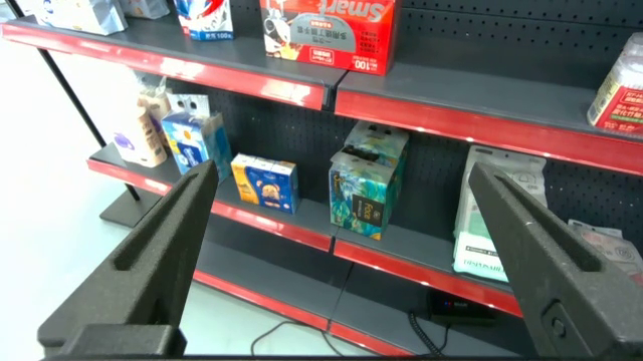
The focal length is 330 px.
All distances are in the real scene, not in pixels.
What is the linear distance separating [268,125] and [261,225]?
325 millimetres

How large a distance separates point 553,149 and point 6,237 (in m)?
1.788

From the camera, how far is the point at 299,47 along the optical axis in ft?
1.926

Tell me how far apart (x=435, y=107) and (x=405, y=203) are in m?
0.420

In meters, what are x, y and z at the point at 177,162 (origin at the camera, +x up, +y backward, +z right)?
(0.068, -0.905, -0.406)

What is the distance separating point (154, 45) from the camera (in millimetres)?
643

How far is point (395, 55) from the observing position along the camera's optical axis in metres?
0.628

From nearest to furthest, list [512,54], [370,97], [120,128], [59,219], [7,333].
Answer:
[370,97] < [512,54] < [120,128] < [7,333] < [59,219]

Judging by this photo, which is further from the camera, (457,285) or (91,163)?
(91,163)

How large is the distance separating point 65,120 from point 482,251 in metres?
1.926

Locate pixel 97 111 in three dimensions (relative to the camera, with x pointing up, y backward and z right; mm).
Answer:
(317, -1347, -941)

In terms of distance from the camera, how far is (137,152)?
3.067 feet

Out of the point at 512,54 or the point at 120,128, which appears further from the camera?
the point at 120,128

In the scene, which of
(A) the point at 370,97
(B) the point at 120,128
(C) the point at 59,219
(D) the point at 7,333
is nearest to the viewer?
(A) the point at 370,97

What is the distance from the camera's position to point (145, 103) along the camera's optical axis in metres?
0.919

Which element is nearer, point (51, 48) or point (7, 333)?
point (51, 48)

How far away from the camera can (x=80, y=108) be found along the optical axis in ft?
3.835

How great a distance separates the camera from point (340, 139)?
3.075ft

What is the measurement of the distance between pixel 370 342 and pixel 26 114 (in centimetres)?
198.2

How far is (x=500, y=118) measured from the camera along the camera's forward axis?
0.465 m

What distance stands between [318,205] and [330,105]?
0.375 m

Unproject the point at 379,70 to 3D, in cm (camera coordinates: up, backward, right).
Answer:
(20.1, -56.1, 9.6)

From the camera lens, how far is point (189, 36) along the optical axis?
0.685 meters
